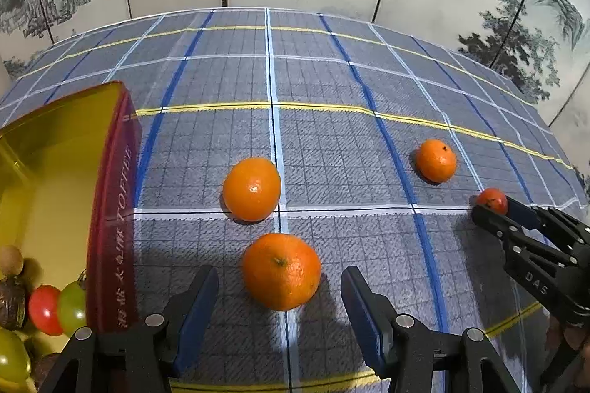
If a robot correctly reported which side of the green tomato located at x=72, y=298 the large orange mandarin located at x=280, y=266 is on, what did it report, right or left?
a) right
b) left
a) right
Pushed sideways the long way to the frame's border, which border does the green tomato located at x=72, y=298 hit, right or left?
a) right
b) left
a) right
